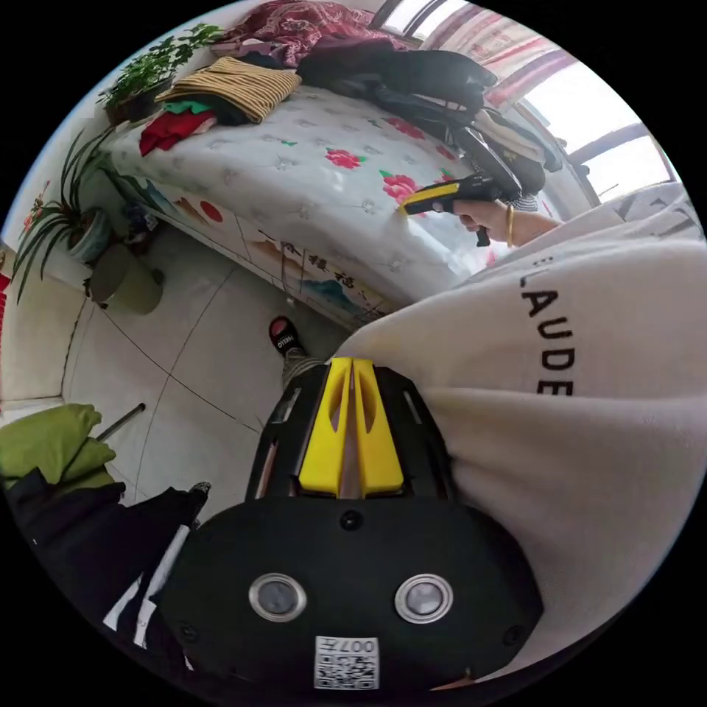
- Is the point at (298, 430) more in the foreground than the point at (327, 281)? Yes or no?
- Yes.
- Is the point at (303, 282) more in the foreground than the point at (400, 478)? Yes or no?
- No.
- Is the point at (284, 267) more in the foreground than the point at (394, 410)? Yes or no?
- No.
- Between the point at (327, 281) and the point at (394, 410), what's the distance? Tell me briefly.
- Best guess: 0.414 m.
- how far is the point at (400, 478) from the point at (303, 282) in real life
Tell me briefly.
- They're about 0.539 m apart.
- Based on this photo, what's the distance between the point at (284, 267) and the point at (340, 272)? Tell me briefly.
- They're about 0.200 m apart.
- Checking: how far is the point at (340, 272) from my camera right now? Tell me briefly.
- It's 0.376 m away.
